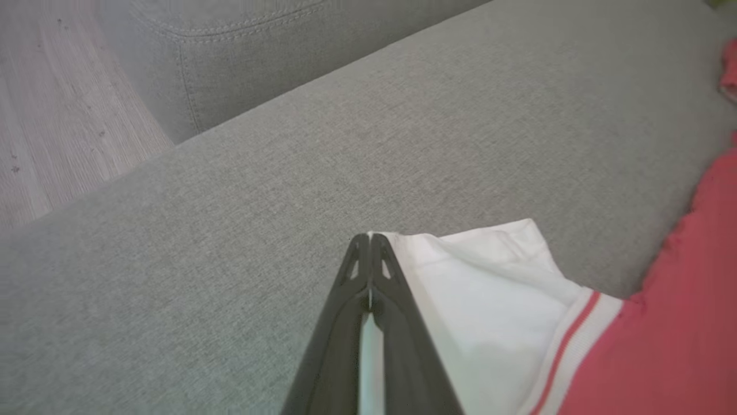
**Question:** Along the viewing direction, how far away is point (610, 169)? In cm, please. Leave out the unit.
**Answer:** 19.3

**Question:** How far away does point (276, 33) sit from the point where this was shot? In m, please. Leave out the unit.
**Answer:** 0.263

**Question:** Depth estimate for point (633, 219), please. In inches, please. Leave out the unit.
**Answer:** 7.2

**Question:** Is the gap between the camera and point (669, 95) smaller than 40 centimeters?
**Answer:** Yep.

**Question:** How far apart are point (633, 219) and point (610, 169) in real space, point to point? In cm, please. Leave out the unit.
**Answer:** 3.8

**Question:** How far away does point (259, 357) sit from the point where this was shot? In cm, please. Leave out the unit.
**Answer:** 13.1

